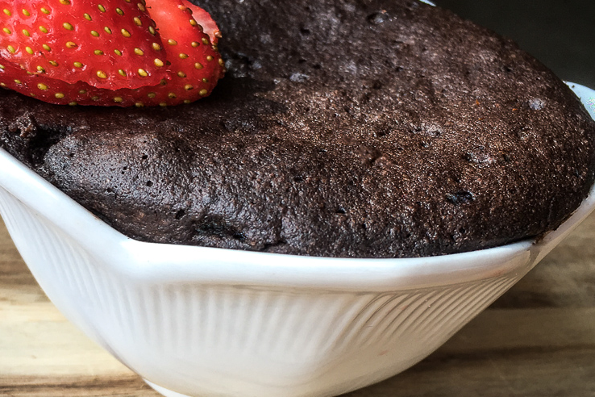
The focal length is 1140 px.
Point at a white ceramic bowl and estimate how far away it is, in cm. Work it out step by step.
Location: (239, 292)
Opposite edges: (16, 244), (485, 307)
Apparent span = sqrt((485 - 16)^2 + (307 - 244)^2) = 473 px
True span: about 7.0 cm
Depth = focal length * true span / apparent span = 1140 * 7.0 / 473 = 16.9 cm
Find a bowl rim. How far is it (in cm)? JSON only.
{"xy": [243, 266], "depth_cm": 15.5}
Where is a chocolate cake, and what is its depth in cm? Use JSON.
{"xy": [325, 131], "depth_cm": 18.1}
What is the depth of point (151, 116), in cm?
17.9
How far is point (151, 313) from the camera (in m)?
0.169
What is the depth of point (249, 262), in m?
0.155
